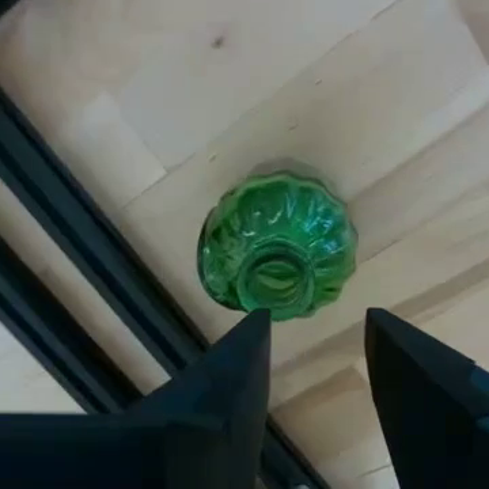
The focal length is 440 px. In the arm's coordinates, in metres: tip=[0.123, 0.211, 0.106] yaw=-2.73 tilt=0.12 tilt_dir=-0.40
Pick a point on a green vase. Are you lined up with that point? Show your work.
Green vase: pixel (276, 253)
Where the gripper would land: (315, 259)
Error right in the picture ≈ -0.015 m
Error up in the picture ≈ 0.004 m
Picture right, in the arm's axes = (cos(yaw), sin(yaw)) = (cos(-2.73), sin(-2.73)) = (-0.916, -0.400)
Picture up, in the arm's axes = (-sin(yaw), cos(yaw)) = (0.400, -0.916)
Move = error right × picture right + error up × picture up = -0.015 × (-0.916, -0.400) + 0.004 × (0.400, -0.916) = (0.015, 0.002) m
Target = tip + move = (0.123, 0.211) + (0.015, 0.002) = (0.138, 0.213) m
Length of the move = √(0.015² + 0.002²) = 0.015 m
Lined up (within 0.02 m)? 0.015 < 0.02, so yes
